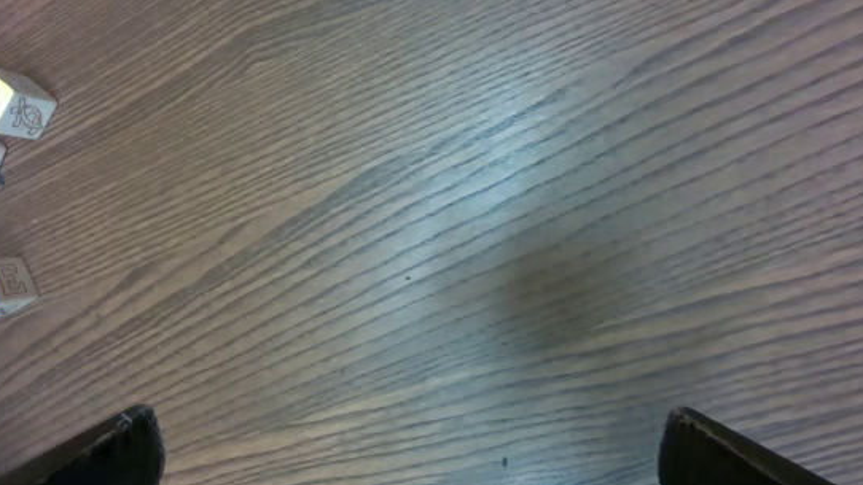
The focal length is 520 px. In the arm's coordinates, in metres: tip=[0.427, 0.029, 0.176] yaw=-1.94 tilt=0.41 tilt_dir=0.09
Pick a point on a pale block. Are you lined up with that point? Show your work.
Pale block: pixel (7, 104)
Spot straight below the gripper: (475, 292)
Offset right in the picture ~ -0.271 m
Offset up in the picture ~ 0.103 m
Picture right, in the arm's axes = (cos(yaw), sin(yaw)) = (cos(-1.94), sin(-1.94)) = (-0.361, -0.933)
Picture up, in the arm's axes = (-sin(yaw), cos(yaw)) = (0.933, -0.361)
Move = offset right * picture right + offset up * picture up = -0.271 * (-0.361, -0.933) + 0.103 * (0.933, -0.361) = (0.194, 0.216) m
Goal = tip + move = (0.427, 0.029) + (0.194, 0.216) = (0.621, 0.245) m
Distance to move = sqrt(0.194**2 + 0.216**2) = 0.290 m
Lined up (within 0.02 m)? 0.290 >= 0.02, so no
